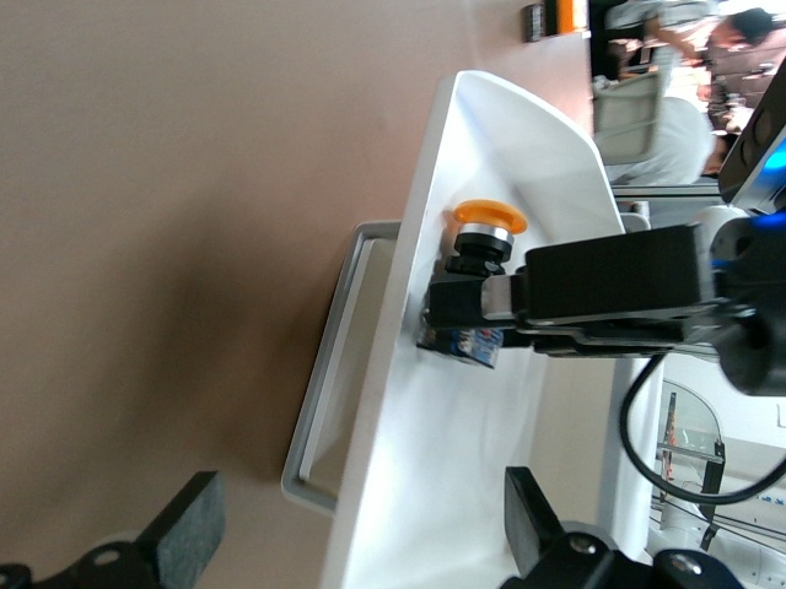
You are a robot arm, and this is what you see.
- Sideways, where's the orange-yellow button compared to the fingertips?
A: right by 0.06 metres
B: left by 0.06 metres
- A: right by 0.06 metres
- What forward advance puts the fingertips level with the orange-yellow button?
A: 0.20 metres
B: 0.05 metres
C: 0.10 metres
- C: 0.10 metres
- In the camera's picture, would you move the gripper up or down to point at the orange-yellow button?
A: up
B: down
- A: up
